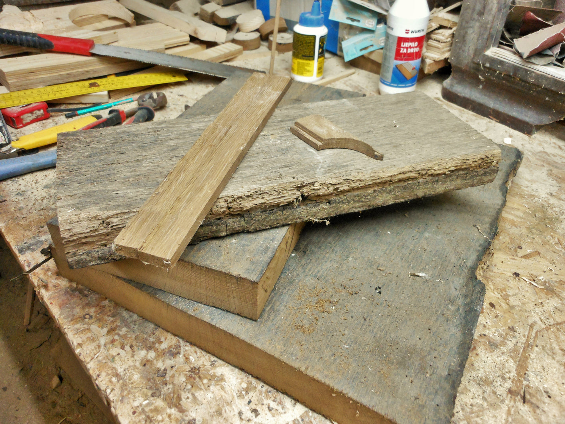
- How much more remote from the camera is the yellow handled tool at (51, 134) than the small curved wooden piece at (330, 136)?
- Looks like 17.2 centimeters.
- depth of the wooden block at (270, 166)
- Roughly 52.6 centimeters.
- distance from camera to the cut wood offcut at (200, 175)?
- Close to 50.1 centimeters.
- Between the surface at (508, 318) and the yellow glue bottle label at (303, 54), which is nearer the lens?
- The nearer one is the surface at (508, 318).
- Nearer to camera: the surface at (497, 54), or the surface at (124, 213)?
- The surface at (124, 213) is closer.
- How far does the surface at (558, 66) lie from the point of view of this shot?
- Around 74.3 centimeters.
